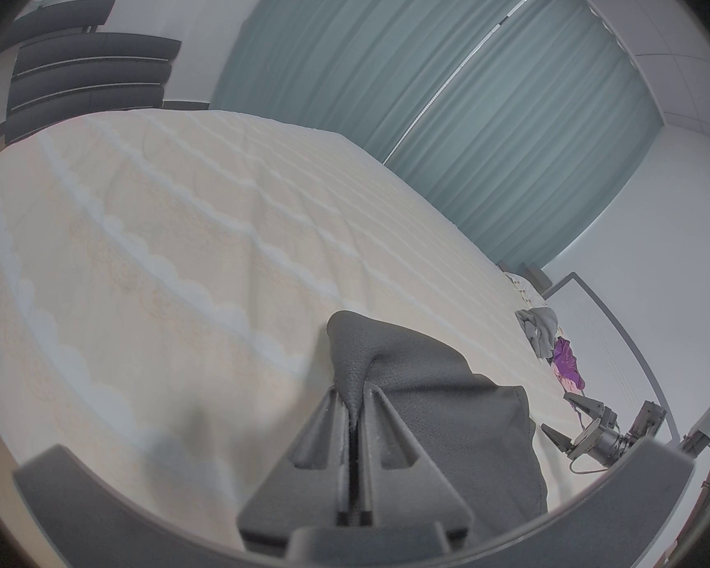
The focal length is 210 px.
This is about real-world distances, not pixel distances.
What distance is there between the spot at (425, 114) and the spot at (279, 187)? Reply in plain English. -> The straight-line distance between the spot at (425, 114) and the spot at (279, 187) is 148.4 centimetres.
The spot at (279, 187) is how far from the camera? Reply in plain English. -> Looking through the camera, the spot at (279, 187) is about 25.1 centimetres away.
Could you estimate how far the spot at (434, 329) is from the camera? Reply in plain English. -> From the look of it, the spot at (434, 329) is 25.6 centimetres from the camera.
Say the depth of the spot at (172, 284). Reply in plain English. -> The camera is separated from the spot at (172, 284) by 10.4 centimetres.
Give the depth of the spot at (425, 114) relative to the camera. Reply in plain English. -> The spot at (425, 114) has a depth from the camera of 115.6 centimetres.
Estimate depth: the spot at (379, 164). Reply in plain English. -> The camera's distance to the spot at (379, 164) comes out to 112.0 centimetres.
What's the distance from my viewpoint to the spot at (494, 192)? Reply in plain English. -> The spot at (494, 192) is at a depth of 136.8 centimetres.
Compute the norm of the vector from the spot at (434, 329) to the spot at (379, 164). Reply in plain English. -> The 3D distance between the spot at (434, 329) and the spot at (379, 164) comes to 114.5 centimetres.
